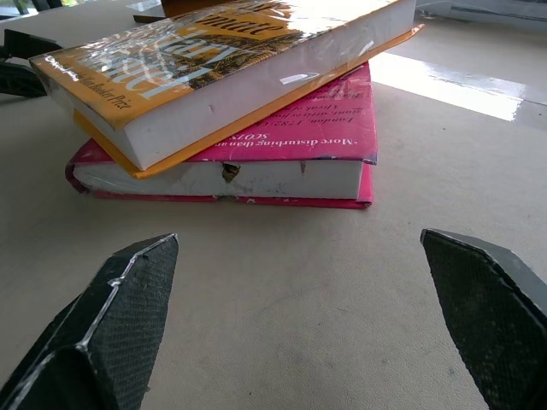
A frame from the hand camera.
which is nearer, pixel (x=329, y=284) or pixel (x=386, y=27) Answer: Pixel (x=329, y=284).
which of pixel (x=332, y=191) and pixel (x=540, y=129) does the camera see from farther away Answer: Pixel (x=540, y=129).
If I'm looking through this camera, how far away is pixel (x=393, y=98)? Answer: 24.9 centimetres.
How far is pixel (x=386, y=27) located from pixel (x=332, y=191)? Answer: 13.6 centimetres.
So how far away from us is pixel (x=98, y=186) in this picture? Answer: 18.9 centimetres.
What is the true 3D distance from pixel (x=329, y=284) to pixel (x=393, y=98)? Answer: 17.1 centimetres.
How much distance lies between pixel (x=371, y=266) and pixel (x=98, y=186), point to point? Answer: 15.1 centimetres.
